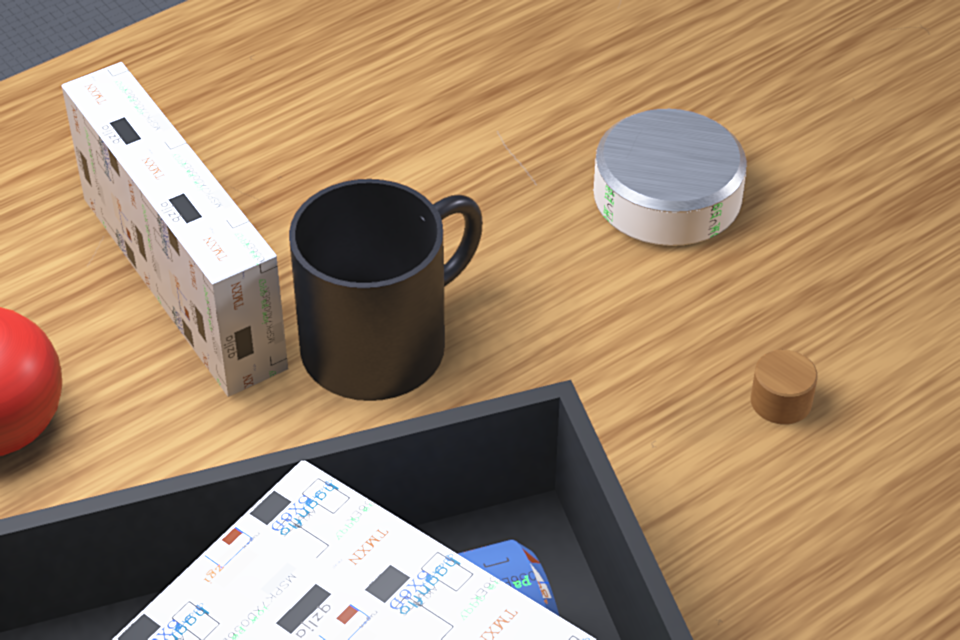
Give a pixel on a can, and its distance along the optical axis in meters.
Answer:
(669, 177), 1.086 meters

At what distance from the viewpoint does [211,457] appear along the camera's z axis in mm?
995

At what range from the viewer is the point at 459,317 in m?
1.061

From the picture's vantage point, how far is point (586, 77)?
3.930 feet

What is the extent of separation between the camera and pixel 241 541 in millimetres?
842

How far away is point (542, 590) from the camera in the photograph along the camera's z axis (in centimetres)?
85.1

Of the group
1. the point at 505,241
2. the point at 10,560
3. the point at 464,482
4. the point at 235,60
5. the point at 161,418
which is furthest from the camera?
the point at 235,60

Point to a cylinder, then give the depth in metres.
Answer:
(783, 386), 0.997 metres

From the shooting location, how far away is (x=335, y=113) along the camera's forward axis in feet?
3.852

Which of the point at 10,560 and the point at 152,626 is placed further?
the point at 10,560

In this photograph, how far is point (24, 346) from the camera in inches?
37.79

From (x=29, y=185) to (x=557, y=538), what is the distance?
392 mm

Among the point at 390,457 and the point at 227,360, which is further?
the point at 227,360

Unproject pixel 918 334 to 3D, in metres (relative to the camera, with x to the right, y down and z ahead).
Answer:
(0.237, 0.008, 1.054)

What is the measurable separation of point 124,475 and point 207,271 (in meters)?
0.115

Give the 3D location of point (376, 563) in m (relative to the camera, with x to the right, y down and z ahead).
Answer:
(-0.043, 0.101, 0.811)

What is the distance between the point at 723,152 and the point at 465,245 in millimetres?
164

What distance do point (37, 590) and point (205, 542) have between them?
3.15 inches

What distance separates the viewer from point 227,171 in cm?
113.9
